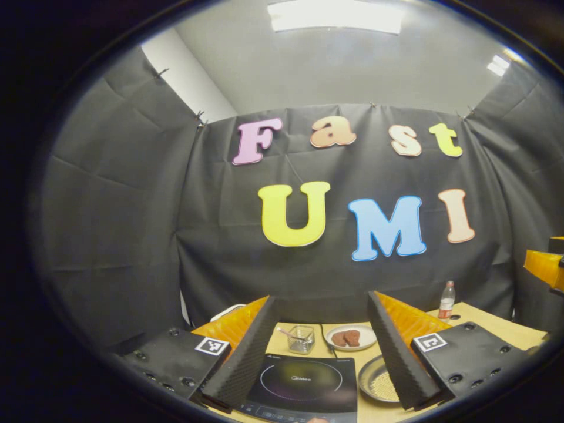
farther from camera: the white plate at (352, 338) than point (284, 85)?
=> No
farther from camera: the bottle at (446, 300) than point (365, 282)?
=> No
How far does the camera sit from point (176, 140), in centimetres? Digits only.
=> 102.1
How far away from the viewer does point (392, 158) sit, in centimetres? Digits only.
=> 85.8
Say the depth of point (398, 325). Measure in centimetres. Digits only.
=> 7.6
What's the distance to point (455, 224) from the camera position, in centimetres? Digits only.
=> 65.3
